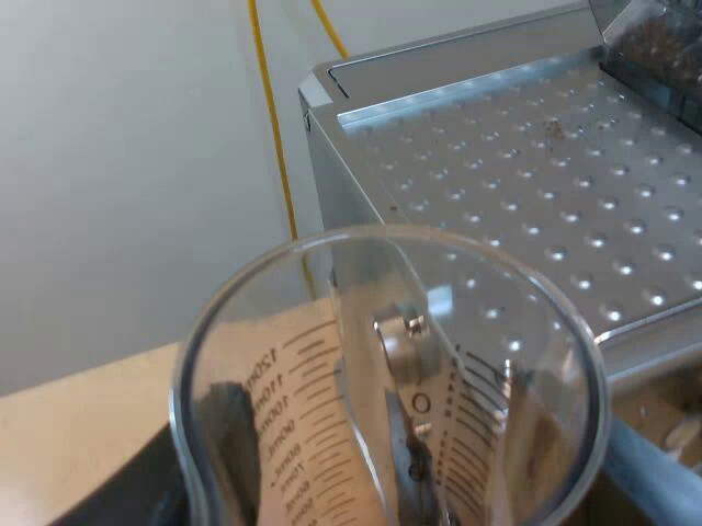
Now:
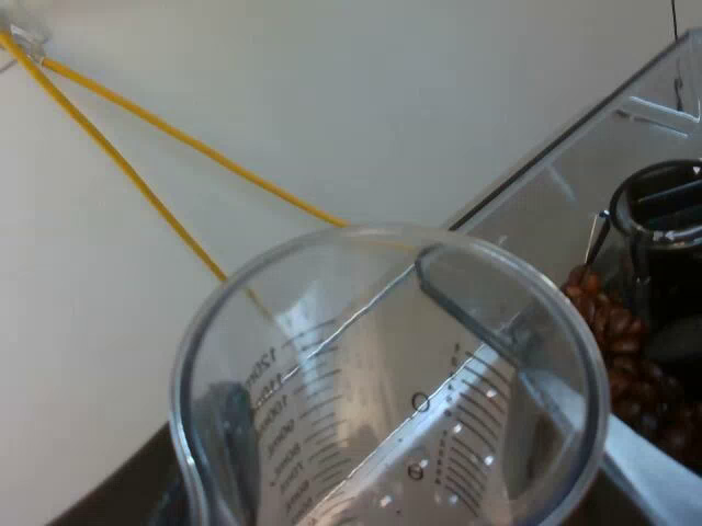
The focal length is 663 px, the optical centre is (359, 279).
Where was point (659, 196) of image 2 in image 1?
out of view
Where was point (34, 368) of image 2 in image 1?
[87, 132]
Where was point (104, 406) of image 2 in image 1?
[126, 195]
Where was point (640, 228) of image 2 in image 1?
out of view
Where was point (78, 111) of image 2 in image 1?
out of view
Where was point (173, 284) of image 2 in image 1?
[229, 117]
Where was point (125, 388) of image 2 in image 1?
[150, 188]
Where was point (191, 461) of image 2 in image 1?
on the gripper
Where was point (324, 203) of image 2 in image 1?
hidden
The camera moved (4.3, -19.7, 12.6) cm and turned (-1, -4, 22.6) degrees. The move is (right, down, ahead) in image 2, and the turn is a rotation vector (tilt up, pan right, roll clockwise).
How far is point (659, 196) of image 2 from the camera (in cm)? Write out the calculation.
Match in image 1: out of view, so can't triangulate
Depth ≈ 18.7 cm
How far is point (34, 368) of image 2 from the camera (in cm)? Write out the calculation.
Match in image 1: (87, 132)
Lens distortion: small
Without the rotation = (87, 132) rotated by (1, 4, -22.6) degrees = (101, 229)
Parallax in y = 229 - 368 = -139 px
Pixels from centre = 229 - 279 = -50 px
Depth = (focal length · move down - pixels from centre · move ahead) / parallax = (663 · (-19.7) - (-50) · 12.6) / (-139) = (-13061.1 - (-630)) / (-139) = -12431.1 / (-139) = 89.4 cm
